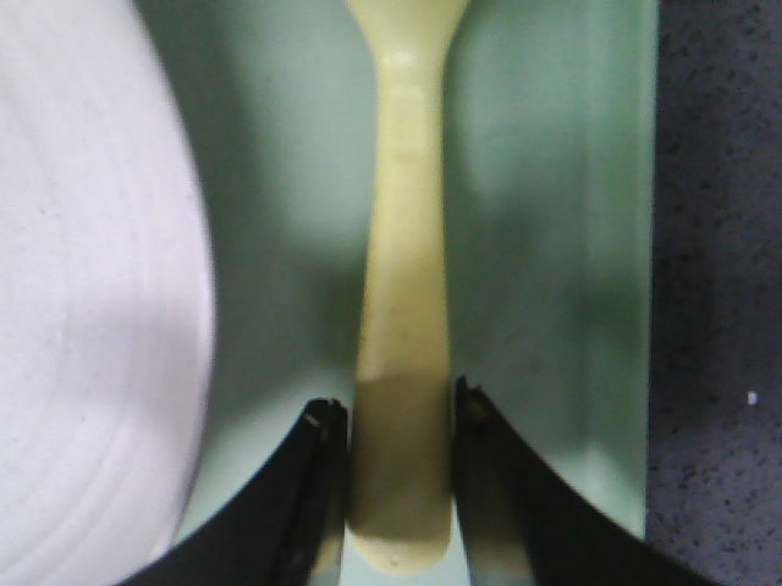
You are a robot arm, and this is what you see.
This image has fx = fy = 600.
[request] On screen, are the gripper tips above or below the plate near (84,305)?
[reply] The gripper tips appear below the plate near (84,305) in the image.
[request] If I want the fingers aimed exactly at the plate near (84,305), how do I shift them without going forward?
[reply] 2.6 inches left and 0.8 inches up to line up with the plate near (84,305).
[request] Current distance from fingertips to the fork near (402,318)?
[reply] 1.0 inches, roughly.
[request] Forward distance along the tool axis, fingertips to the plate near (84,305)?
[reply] Close to 0.8 inches.
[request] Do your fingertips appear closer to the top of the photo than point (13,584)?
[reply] Yes.
